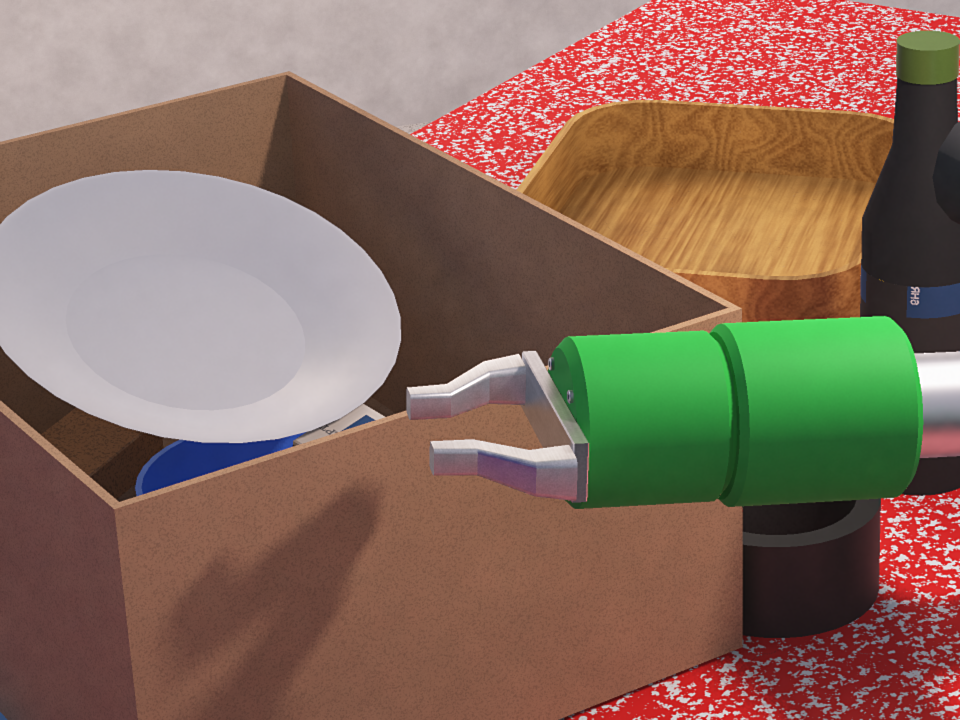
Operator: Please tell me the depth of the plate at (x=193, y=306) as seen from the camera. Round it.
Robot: 4 ft
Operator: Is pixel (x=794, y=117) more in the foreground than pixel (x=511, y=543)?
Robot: No
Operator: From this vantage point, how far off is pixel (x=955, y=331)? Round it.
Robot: 4 ft
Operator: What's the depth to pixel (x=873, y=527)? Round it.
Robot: 4 ft
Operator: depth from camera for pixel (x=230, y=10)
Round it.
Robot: 13 ft
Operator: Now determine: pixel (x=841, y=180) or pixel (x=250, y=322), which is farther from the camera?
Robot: Pixel (x=841, y=180)
